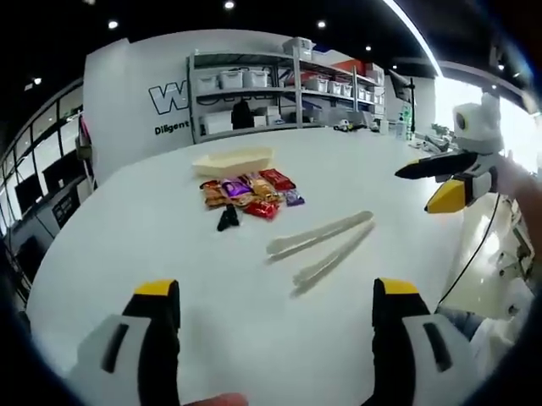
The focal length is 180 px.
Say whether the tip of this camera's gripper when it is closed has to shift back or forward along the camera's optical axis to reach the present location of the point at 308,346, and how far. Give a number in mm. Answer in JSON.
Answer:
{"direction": "back", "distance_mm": 34}

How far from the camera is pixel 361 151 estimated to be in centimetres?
57.1

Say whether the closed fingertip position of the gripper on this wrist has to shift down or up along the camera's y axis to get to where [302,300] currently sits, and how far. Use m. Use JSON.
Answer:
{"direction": "down", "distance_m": 0.027}

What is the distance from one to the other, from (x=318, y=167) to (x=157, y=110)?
2.547 m

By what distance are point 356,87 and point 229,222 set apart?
380.2 cm

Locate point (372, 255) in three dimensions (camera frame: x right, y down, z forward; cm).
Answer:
(10.0, 5.4, 15.8)

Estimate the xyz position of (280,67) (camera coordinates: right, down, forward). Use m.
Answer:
(0.109, -2.401, 2.483)

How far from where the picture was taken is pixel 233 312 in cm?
11.8

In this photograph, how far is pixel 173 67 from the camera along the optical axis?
1.669 meters

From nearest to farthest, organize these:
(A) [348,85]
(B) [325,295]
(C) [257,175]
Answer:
(B) [325,295] → (C) [257,175] → (A) [348,85]

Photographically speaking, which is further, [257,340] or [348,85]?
[348,85]

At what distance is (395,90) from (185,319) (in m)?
2.226

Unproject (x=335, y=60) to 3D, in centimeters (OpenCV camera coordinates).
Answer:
(136.8, -319.4, 286.5)

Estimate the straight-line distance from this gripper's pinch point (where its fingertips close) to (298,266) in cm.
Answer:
4.3

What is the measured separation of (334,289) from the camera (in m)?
0.131

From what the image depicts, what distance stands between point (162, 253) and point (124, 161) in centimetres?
264.1

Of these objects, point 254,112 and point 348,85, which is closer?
point 254,112

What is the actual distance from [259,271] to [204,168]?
0.951 ft

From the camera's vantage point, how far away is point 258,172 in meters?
0.369

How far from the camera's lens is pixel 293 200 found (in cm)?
26.1

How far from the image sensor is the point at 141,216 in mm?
253

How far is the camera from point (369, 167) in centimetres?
40.5

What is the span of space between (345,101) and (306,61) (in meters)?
1.338

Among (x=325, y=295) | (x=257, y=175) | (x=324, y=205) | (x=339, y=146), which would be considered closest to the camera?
(x=325, y=295)

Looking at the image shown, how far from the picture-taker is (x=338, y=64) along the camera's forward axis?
293.2 cm

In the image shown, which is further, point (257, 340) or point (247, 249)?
point (247, 249)

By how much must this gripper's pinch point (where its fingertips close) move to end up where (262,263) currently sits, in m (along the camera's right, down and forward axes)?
(-0.009, 0.007, 0.040)
